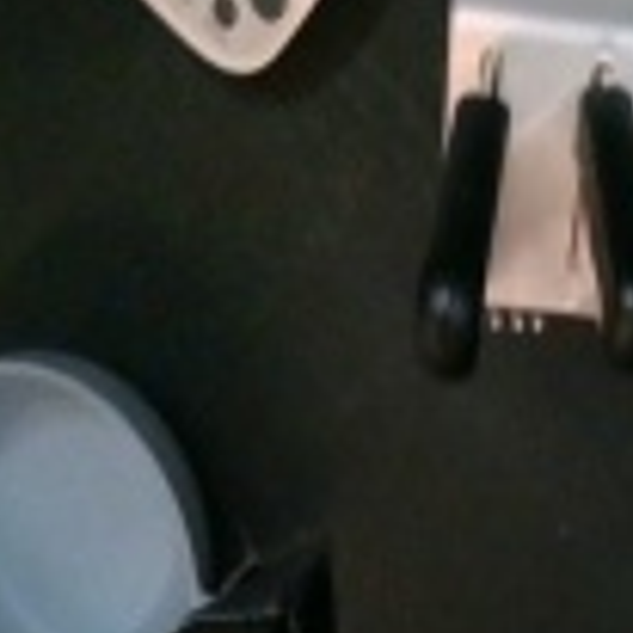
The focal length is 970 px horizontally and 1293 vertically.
In terms of distance to the camera, between the surface at <525, 236> and the surface at <156, 291> the larger belongs to the surface at <156, 291>.
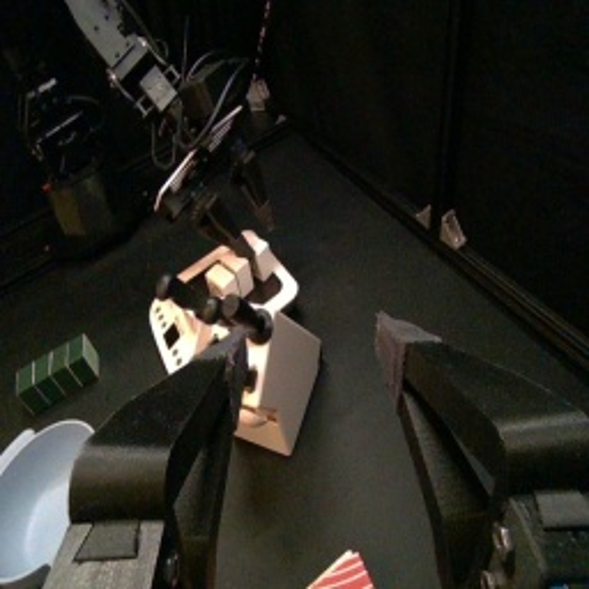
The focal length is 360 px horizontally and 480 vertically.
In terms of distance to the camera, between the surface at <482, 410> and the surface at <357, 521> the larger belongs to the surface at <357, 521>.
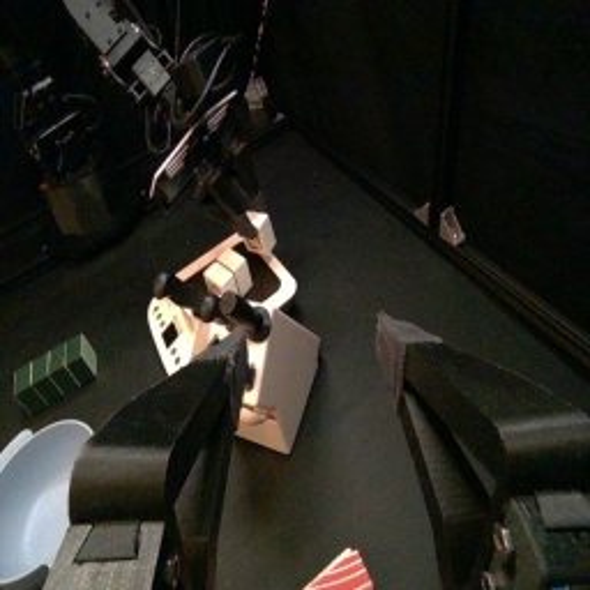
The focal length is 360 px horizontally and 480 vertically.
In terms of distance to the camera, between the surface at <100, 411> and the surface at <528, 227> the larger belongs to the surface at <100, 411>.
